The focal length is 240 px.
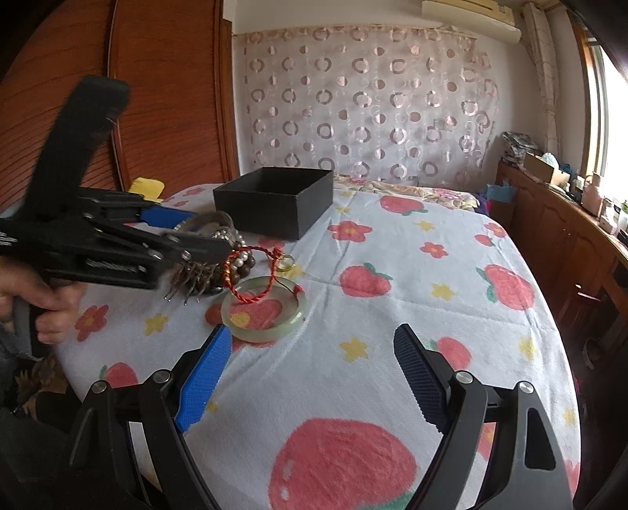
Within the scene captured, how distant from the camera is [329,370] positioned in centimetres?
15.0

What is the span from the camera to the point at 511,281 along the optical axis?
8.32 inches

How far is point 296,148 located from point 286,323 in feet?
7.254

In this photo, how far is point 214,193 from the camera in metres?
0.292

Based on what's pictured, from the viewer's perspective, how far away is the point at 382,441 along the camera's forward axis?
10.7cm

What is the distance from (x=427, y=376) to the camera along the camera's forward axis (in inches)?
2.98

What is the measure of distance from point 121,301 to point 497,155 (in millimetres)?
2465

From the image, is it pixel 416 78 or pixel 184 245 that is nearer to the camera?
pixel 184 245

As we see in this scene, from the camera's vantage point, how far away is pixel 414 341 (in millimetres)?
93

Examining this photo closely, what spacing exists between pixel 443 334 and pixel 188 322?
211 mm

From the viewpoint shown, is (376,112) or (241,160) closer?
(376,112)

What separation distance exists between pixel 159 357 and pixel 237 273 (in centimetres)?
10.8

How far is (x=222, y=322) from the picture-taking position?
0.606 ft

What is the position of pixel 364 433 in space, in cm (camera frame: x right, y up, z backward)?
(3.0, -9.7, -11.2)

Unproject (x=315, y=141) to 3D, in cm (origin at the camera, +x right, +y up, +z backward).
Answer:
(2.6, 110.9, -199.3)

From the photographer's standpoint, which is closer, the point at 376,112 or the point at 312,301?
the point at 312,301

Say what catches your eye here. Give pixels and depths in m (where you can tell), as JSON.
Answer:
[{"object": "box", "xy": [275, 207], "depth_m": 0.270}, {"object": "jade bangle", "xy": [262, 333]}, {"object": "strawberry-print sheet", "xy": [353, 392], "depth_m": 0.136}]

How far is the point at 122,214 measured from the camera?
0.148 metres
